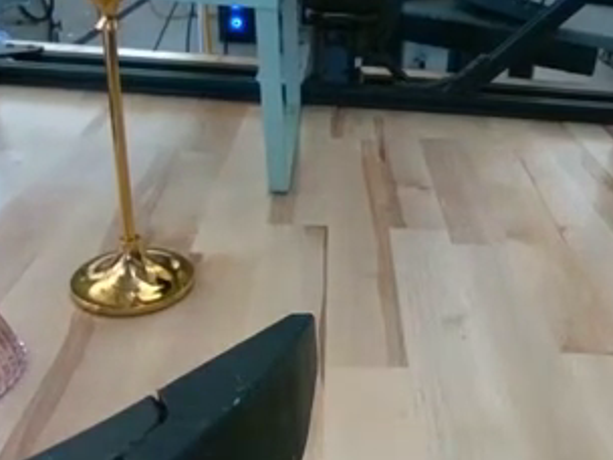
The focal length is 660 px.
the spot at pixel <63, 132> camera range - 58.9 cm.
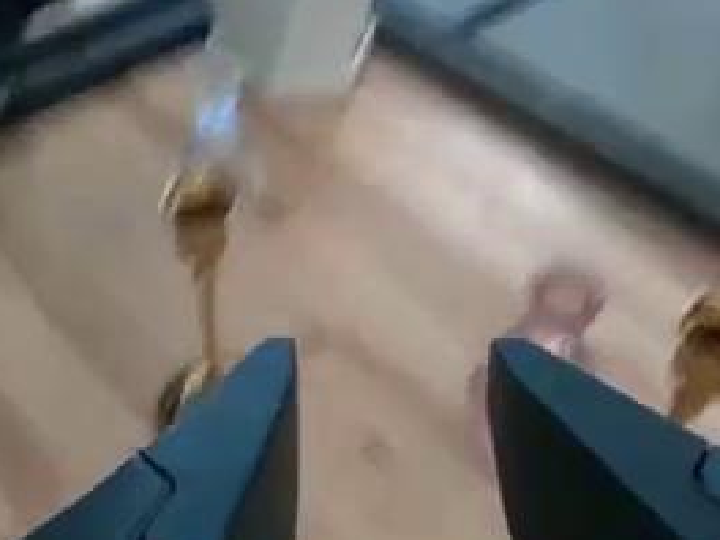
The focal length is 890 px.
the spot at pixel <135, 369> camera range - 50.1 cm.
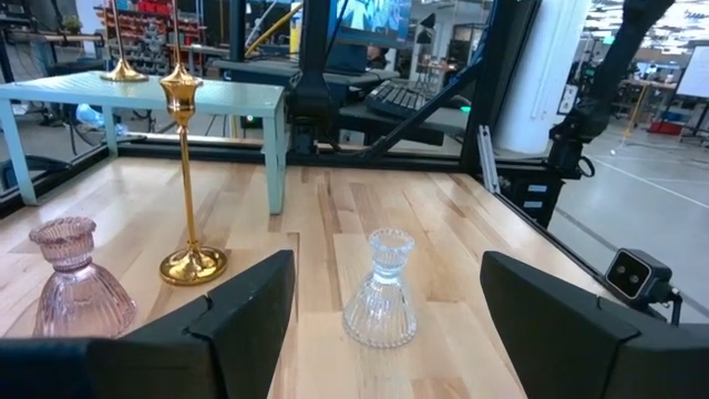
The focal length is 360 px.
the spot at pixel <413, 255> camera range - 44.3 cm.
